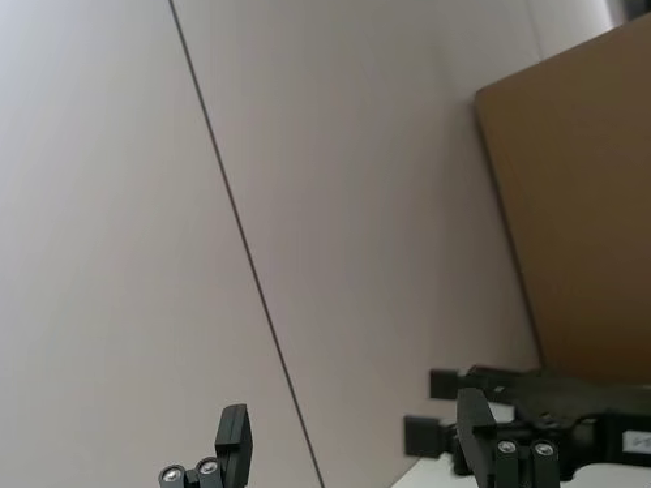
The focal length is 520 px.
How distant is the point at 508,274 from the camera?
95.1 cm

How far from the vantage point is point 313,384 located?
61.9cm

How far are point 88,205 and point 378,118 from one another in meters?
0.45

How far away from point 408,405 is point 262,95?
0.46 metres

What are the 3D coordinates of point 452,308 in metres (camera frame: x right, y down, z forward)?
(0.204, 0.104, 0.825)

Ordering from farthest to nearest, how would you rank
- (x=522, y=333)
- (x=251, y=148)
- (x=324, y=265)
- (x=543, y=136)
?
1. (x=522, y=333)
2. (x=543, y=136)
3. (x=324, y=265)
4. (x=251, y=148)

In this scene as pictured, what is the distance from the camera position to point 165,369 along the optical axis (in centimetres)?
50.2

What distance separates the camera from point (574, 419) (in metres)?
0.23

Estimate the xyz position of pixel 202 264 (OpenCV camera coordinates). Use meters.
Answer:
(-0.130, 0.021, 0.548)

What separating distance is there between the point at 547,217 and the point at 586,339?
0.739ft

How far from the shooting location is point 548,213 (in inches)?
35.17

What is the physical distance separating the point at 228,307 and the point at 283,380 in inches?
4.33

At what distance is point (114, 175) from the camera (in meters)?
0.50

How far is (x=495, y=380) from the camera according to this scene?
292 millimetres

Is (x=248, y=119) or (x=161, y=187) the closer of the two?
(x=161, y=187)

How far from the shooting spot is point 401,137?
0.80 m

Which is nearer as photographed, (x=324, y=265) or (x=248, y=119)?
(x=248, y=119)

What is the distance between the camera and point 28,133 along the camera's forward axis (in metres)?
0.45

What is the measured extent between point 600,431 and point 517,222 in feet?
2.47

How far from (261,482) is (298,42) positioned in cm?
54.3

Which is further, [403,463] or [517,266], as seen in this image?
[517,266]

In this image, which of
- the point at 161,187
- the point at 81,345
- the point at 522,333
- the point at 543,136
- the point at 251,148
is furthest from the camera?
the point at 522,333

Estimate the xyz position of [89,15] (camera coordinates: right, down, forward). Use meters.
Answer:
(-0.233, -0.226, 0.505)
